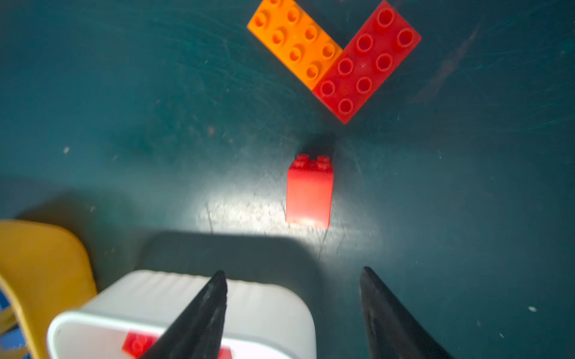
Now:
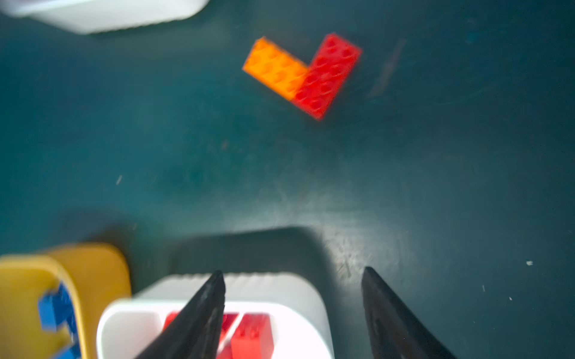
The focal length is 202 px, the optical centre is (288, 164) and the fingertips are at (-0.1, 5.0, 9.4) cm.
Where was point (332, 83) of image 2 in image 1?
[375, 79]
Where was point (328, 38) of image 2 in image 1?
[380, 10]
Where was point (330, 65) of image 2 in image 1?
[377, 52]
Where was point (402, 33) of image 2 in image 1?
[478, 22]
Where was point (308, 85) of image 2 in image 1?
[341, 76]
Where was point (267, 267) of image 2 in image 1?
[255, 277]
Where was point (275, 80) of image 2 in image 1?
[291, 56]
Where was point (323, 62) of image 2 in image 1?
[368, 46]
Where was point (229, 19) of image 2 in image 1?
out of view
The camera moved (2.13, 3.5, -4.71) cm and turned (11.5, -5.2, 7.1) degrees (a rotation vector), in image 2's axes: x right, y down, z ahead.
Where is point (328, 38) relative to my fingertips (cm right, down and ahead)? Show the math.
Same point in image 1: (380, 10)
Lens distortion: small
Corrected for the turn = (380, 10) rotated by (-11.5, 5.2, -7.1) degrees = (374, 52)
Parallax in x = 374 − 328 = 46 px
Pixels from centre = 374 − 288 = 86 px
Depth = (focal length × move right − pixels from centre × move ahead) / parallax = (202 × 2.13 − 86 × (-4.71)) / 46 = (430.26 − (-405.06)) / 46 = 835.32 / 46 = 18.2 cm
Right of the camera ≈ 3.6 cm
Down from the camera ≈ -10.6 cm
From the fingertips = (right, down, depth) − fingertips = (3.6, -10.6, 18.2) − (-0.1, 5.0, 9.4) = (3.7, -15.6, 8.8) cm
Is that point where the fingertips would close? no
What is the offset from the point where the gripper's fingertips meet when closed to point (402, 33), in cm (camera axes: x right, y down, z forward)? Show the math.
Same point in image 1: (478, 22)
Lens distortion: small
Corrected for the turn = (478, 22) rotated by (-11.5, 5.2, -7.1) degrees = (472, 45)
Parallax in x = 472 − 402 = 70 px
Pixels from centre = 472 − 288 = 184 px
Depth = (focal length × move right − pixels from centre × move ahead) / parallax = (202 × 2.13 − 184 × (-4.71)) / 70 = (430.26 − (-866.64)) / 70 = 1296.9 / 70 = 18.5 cm
Right of the camera ≈ 10.5 cm
Down from the camera ≈ -11.2 cm
From the fingertips = (right, down, depth) − fingertips = (10.5, -11.2, 18.5) − (-0.1, 5.0, 9.4) = (10.6, -16.2, 9.1) cm
Is that point where the fingertips would close? no
